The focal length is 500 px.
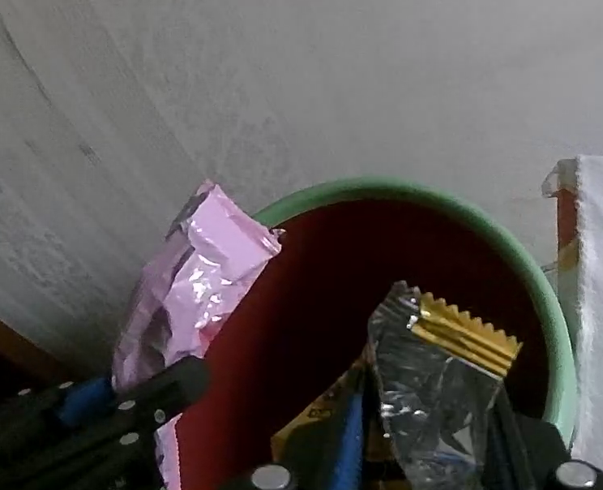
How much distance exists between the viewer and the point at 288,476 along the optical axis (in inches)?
3.04

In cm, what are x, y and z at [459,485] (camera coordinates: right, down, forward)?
(3.1, 5.1, 9.3)

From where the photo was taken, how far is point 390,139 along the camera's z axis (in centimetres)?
43.9

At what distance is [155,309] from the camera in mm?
189

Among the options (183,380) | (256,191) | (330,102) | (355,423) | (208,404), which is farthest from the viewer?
(256,191)

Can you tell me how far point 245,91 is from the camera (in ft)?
1.276

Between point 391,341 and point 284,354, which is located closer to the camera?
point 391,341

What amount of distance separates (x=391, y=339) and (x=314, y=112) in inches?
12.76

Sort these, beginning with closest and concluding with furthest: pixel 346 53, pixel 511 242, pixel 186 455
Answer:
pixel 511 242 < pixel 186 455 < pixel 346 53

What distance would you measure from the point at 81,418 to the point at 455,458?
0.161 m

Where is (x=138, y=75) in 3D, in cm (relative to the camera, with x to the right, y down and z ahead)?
(-13.4, -13.1, 36.4)

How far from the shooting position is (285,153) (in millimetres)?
439

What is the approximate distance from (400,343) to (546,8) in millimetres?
365

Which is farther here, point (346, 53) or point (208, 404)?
point (346, 53)

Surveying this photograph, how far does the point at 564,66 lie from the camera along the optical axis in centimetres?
39.0

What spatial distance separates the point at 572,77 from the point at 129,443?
0.455 metres

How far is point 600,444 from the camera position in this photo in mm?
187

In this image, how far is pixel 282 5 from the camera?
13.25 inches

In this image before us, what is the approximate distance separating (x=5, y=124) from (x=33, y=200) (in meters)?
0.087

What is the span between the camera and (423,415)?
0.101 metres

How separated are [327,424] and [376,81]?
13.74 inches

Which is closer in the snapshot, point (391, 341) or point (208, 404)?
point (391, 341)

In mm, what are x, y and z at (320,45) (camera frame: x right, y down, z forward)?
(9, -153, 365)
